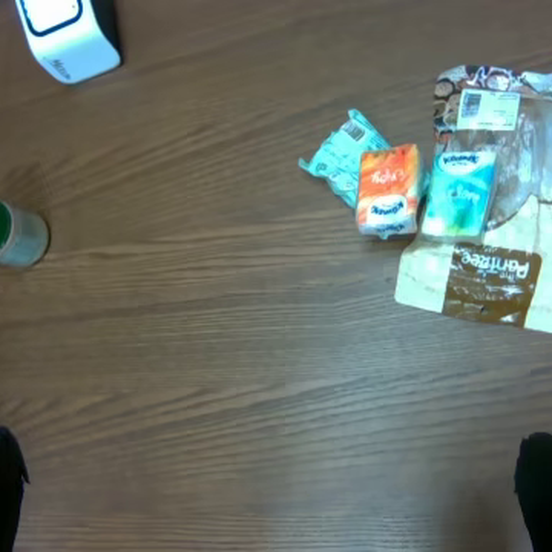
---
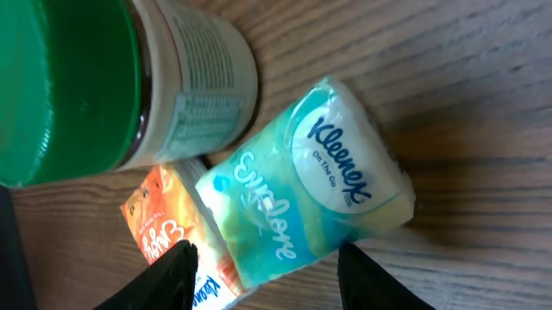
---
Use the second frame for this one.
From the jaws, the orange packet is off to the left as seen in the photo.
